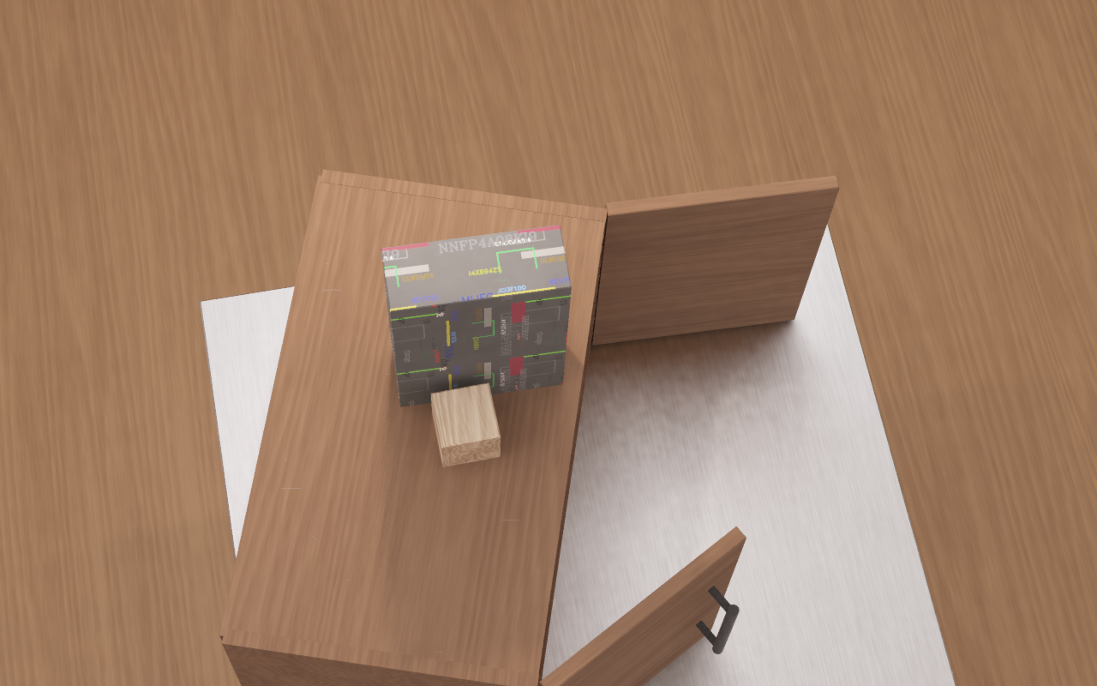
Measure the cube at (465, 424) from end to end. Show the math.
Real span ≈ 6.7 cm
Edges: (459, 388), (473, 461)
Span in the image = √((473 − 459)² + (461 − 388)²) = 74 px
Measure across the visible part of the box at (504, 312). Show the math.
Real span ≈ 15.0 cm
Edges: (390, 327), (569, 304)
Span in the image = √((569 − 390)² + (327 − 304)²) = 180 px
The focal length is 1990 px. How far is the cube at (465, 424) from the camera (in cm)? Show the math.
Depth = focal length × real span ÷ span in the image = 1990 × 6.7 ÷ 74 = 180.2 cm
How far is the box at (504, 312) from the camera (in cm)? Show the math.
Depth = focal length × real span ÷ span in the image = 1990 × 15.0 ÷ 180 = 165.8 cm
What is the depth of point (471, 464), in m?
1.792
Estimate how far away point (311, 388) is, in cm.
181.7
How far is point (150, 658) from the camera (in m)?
2.815
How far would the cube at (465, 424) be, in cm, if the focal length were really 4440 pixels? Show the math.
Depth = focal length × real span ÷ span in the image = 4440 × 6.7 ÷ 74 = 402.0 cm
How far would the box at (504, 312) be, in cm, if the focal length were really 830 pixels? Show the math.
Depth = focal length × real span ÷ span in the image = 830 × 15.0 ÷ 180 = 69.2 cm
